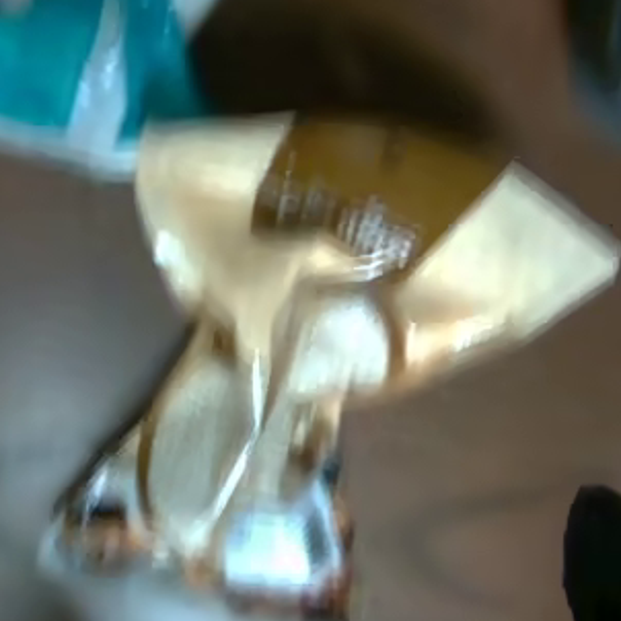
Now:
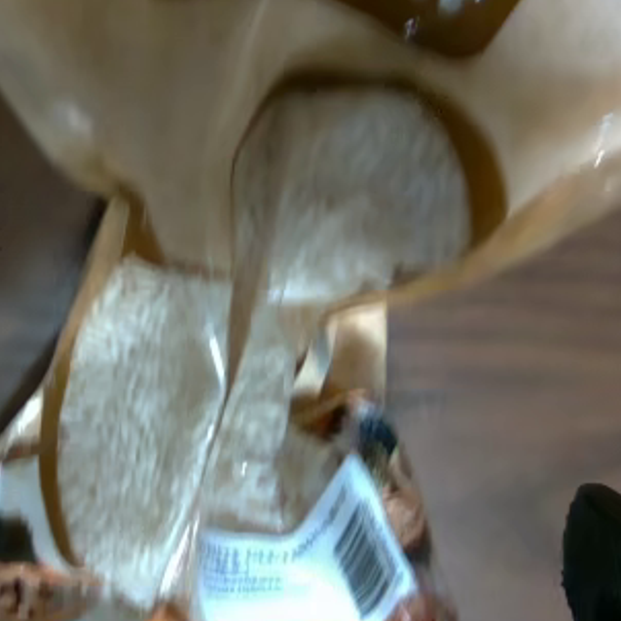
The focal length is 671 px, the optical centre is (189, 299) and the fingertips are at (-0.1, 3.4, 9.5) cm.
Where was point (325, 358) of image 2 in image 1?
[308, 425]
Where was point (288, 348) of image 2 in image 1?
[291, 416]
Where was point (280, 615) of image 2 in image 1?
[269, 564]
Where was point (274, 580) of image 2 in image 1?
[270, 542]
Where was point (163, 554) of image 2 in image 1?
[204, 528]
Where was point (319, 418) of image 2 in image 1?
[300, 456]
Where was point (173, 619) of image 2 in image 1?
[202, 569]
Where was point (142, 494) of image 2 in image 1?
[199, 490]
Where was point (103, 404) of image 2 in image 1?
[181, 438]
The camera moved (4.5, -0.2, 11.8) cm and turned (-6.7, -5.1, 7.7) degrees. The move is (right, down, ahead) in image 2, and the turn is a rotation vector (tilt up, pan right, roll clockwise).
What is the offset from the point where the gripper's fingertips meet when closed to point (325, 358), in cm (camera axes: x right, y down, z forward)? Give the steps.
Match in image 1: (308, 425)
Lens distortion: small
Without the rotation = (308, 425) rotated by (6.7, 5.1, -7.7) degrees = (379, 326)
Disparity in x = 379 − 325 = 54 px
Pixels from centre = 379 − 189 = 190 px
Depth = (focal length × move right − pixels from centre × move ahead) ÷ disparity = (671 × 4.5 − 190 × 11.8) ÷ 54 = (3019.5 − 2242) ÷ 54 = 777.5 ÷ 54 = 14.4 cm
Right of the camera = (x − centre x) × depth ÷ focal length = (325 − 189) × 14.4 ÷ 671 = 2.9 cm
Down from the camera = (y − centre y) × depth ÷ focal length = (358 − 299) × 14.4 ÷ 671 = 1.3 cm
From the fingertips = (right, down, depth) − fingertips = (2.9, 1.3, 14.4) − (-0.1, 3.4, 9.5) = (3.0, -2.1, 4.9) cm
Between the fingers? no
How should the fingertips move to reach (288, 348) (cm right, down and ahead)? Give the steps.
Match in image 1: (291, 416)
Lens distortion: small
Without the rotation = (291, 416) rotated by (6.7, 5.1, -7.7) degrees = (361, 319)
Disparity in x = 361 − 288 = 73 px
Pixels from centre = 361 − 189 = 172 px
Depth = (focal length × move right − pixels from centre × move ahead) ÷ disparity = (671 × 4.5 − 172 × 11.8) ÷ 73 = (3019.5 − 2029.6) ÷ 73 = 989.9 ÷ 73 = 13.6 cm
Right of the camera = (x − centre x) × depth ÷ focal length = (288 − 189) × 13.6 ÷ 671 = 2.0 cm
Down from the camera = (y − centre y) × depth ÷ focal length = (348 − 299) × 13.6 ÷ 671 = 1.0 cm
From the fingertips = (right, down, depth) − fingertips = (2.0, 1.0, 13.6) − (-0.1, 3.4, 9.5) = (2.1, -2.4, 4.1) cm
Between the fingers? no
